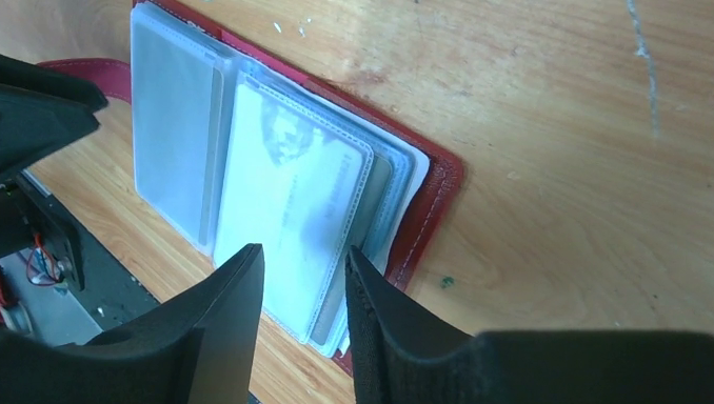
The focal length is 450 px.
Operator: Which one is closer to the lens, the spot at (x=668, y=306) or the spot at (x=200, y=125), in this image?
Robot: The spot at (x=668, y=306)
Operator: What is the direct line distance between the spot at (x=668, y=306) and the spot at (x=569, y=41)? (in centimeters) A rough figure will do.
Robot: Around 6 cm
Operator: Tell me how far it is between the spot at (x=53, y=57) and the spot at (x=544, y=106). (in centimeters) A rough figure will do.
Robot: Around 29 cm
